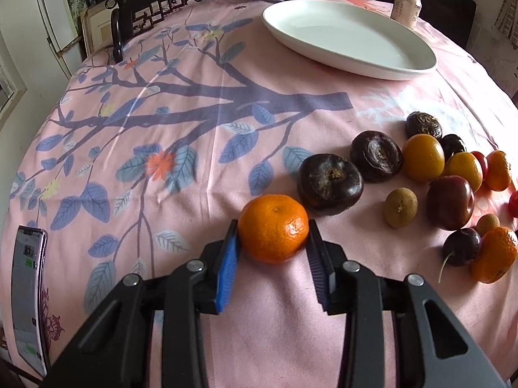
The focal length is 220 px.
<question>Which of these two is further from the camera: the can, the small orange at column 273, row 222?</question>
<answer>The can</answer>
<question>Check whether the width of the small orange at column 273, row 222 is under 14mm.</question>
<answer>No</answer>
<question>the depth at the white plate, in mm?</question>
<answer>About 273mm</answer>
